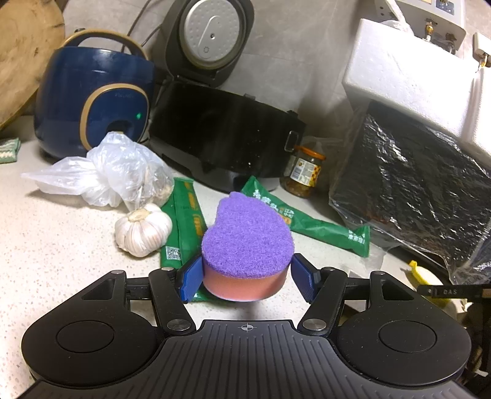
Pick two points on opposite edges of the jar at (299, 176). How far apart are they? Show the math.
Real size ≈ 11.3 cm
Opposite edges: (292, 193), (312, 150)
Size in pixels = √((312 − 292)² + (193 − 150)²) = 47 px
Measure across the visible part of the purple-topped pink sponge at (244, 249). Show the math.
Real size ≈ 5.4 cm
Opposite edges: (204, 236), (288, 264)
Size in pixels = √((288 − 204)² + (264 − 236)²) = 89 px
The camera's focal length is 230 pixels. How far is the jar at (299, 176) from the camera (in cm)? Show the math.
Depth = focal length × real size / size in pixels = 230 × 11.3 / 47 = 55.3 cm
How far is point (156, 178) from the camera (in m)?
0.230
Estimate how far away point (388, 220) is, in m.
0.383
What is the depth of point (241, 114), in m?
0.350
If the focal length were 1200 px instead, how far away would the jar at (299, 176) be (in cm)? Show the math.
Depth = focal length × real size / size in pixels = 1200 × 11.3 / 47 = 288.5 cm
